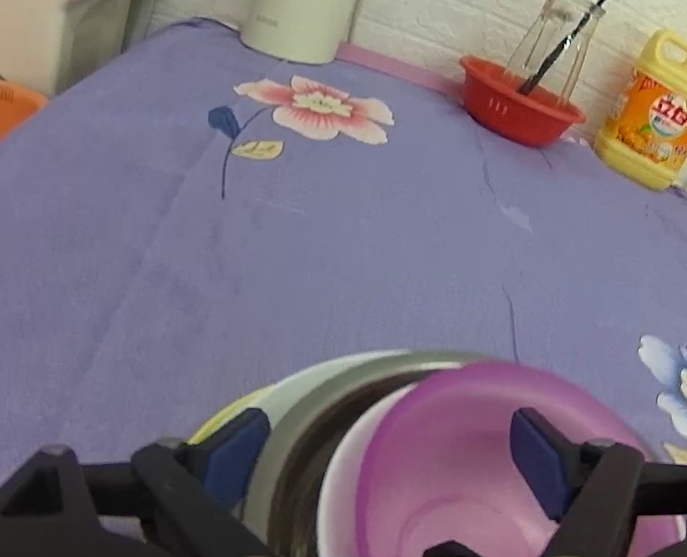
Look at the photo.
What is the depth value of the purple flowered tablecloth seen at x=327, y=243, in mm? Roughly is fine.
That's 323 millimeters.
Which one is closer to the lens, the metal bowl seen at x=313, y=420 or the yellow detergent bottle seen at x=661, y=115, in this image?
Going with the metal bowl.
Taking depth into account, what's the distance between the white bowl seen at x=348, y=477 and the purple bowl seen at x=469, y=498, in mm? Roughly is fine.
Roughly 56 millimeters.
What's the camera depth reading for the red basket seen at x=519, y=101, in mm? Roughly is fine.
That's 575 millimeters.
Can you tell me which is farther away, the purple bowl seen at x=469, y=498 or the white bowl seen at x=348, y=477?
It would be the purple bowl.
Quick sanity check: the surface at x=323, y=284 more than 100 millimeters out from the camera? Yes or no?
Yes
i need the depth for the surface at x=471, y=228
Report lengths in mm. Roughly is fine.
Estimated at 396 millimeters.
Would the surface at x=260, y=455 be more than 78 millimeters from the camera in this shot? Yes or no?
Yes
